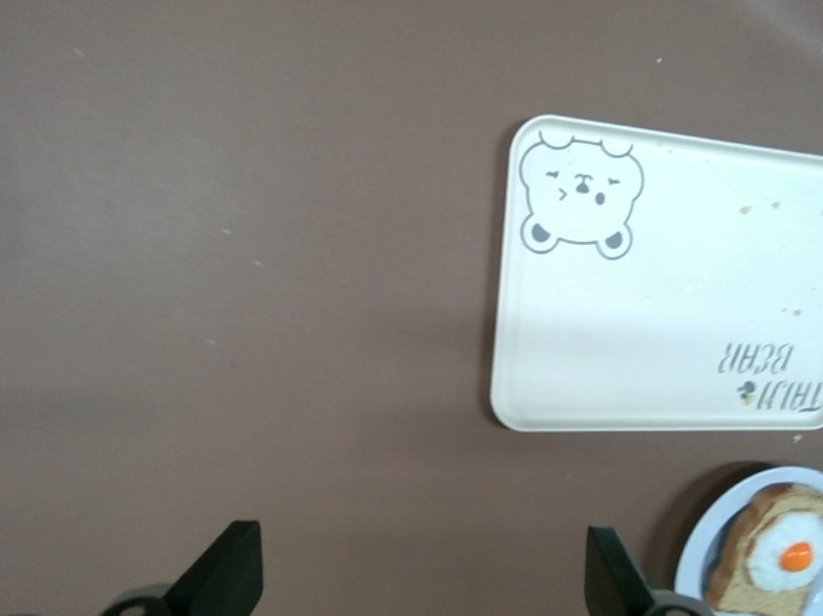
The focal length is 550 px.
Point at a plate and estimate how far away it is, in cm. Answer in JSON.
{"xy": [681, 273], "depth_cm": 50.5}
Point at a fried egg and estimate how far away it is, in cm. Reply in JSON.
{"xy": [789, 555], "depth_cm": 52.1}
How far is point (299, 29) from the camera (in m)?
0.408
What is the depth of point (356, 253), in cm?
44.0
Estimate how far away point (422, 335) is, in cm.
46.1
